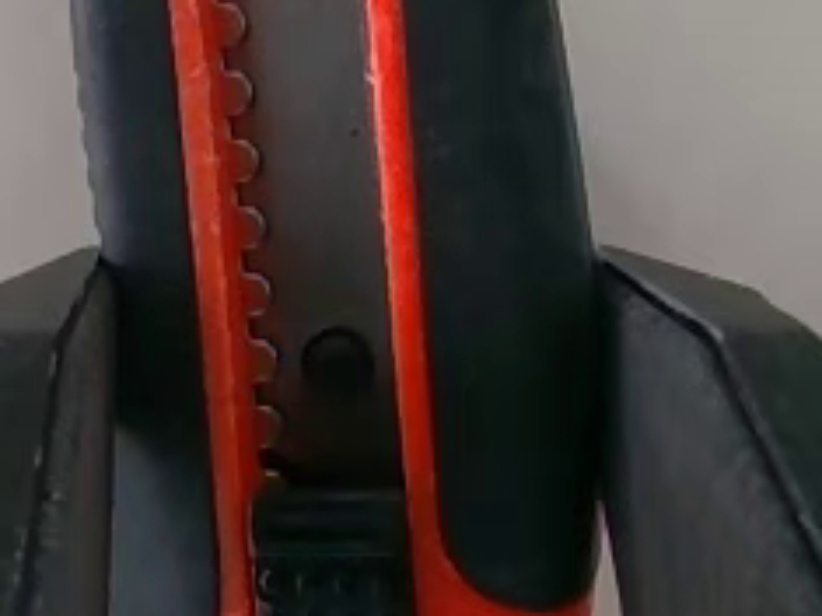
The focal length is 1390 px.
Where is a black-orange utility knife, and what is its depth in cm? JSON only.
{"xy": [320, 47], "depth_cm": 9.0}
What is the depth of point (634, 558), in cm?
8.6
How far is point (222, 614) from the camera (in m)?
0.09
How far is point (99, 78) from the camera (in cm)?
9.3
